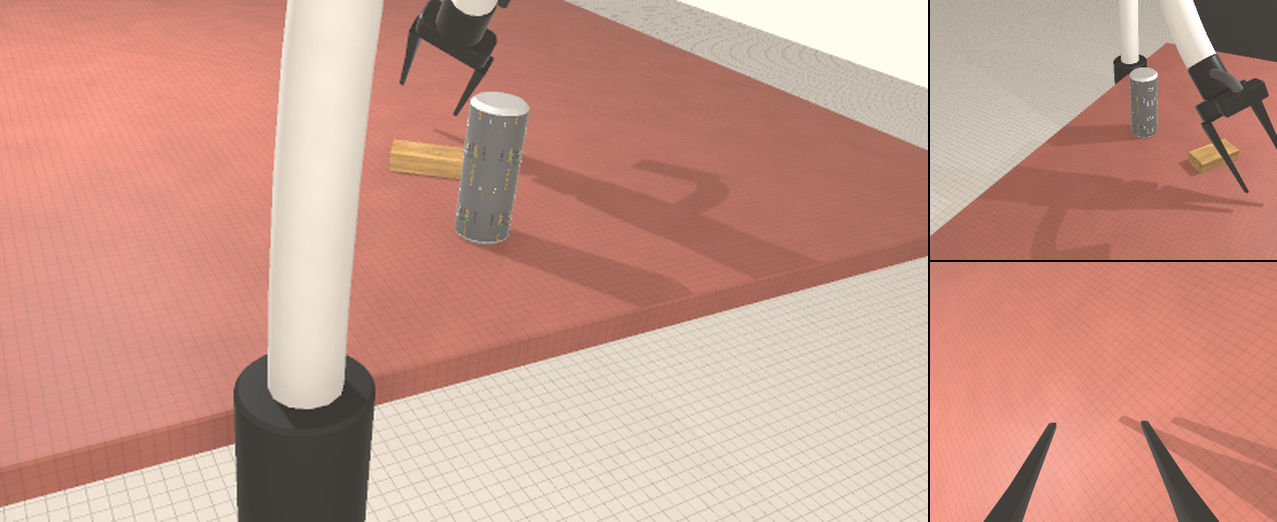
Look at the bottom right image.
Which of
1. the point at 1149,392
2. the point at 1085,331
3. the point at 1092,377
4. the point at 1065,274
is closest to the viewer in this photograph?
the point at 1149,392

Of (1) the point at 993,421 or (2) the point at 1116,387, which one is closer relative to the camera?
(2) the point at 1116,387

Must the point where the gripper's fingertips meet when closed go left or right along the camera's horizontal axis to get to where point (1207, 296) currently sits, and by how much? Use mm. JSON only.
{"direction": "right", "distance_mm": 113}

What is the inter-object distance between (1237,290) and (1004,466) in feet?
1.05

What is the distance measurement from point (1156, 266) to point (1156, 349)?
0.12m

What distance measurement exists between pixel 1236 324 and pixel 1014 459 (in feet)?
0.92

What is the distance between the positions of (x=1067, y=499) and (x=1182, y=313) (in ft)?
0.75

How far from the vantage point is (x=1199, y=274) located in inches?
7.70

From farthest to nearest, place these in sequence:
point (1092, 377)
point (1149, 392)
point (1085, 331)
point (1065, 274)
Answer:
point (1065, 274) > point (1085, 331) > point (1092, 377) > point (1149, 392)

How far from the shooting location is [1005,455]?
219mm

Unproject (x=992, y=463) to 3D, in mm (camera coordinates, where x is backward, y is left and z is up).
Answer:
(-222, 140, -90)

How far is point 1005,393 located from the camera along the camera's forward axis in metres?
0.25

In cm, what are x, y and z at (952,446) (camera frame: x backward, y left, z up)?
(-25.4, 21.7, -7.9)

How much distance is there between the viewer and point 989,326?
11.89 inches

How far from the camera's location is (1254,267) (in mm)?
177

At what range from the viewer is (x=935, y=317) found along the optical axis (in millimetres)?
377

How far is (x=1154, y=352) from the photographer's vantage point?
0.19m

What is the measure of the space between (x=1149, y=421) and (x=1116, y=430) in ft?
0.12

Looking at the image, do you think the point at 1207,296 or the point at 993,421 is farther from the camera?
the point at 993,421

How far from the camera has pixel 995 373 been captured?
265mm

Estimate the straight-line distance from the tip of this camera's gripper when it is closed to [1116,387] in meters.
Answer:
0.06

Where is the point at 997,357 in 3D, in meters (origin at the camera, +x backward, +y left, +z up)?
(-0.273, 0.163, 0.052)

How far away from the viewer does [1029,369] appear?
0.801 feet

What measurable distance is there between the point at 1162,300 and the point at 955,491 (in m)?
0.35

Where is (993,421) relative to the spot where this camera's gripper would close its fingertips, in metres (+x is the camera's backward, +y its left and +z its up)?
(-0.096, 0.146, -0.013)
